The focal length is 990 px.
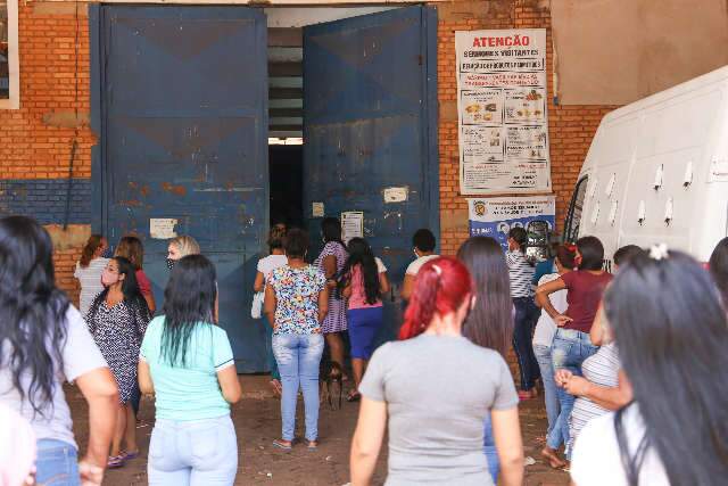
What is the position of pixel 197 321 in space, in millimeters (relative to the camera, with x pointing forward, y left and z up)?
(4539, 766, -361)

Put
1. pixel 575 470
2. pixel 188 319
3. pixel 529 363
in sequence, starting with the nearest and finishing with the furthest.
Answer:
pixel 575 470, pixel 188 319, pixel 529 363

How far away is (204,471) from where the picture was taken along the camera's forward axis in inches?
171

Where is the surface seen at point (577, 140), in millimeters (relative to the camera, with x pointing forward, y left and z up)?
(11016, -2379, 1142)

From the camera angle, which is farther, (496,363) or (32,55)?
(32,55)

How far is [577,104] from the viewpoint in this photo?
36.2 ft

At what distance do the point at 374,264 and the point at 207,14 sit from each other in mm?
3630

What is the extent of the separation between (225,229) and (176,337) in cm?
654

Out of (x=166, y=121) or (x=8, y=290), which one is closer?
(x=8, y=290)

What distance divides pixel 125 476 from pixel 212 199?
441cm

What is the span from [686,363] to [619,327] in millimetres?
162

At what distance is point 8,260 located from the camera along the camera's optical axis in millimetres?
3129

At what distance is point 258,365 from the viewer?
11.0m

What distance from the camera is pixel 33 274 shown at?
315cm

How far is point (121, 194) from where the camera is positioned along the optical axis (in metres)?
10.9

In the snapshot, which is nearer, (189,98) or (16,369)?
(16,369)

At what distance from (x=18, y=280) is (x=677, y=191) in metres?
4.77

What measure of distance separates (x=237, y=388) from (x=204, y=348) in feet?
0.77

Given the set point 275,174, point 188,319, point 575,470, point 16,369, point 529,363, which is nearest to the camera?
point 575,470

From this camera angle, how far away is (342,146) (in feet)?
37.2

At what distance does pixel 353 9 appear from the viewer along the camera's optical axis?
11469 mm

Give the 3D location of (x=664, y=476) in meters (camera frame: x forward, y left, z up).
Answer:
(2.16, -0.66, -0.51)

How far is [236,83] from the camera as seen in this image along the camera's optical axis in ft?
36.1
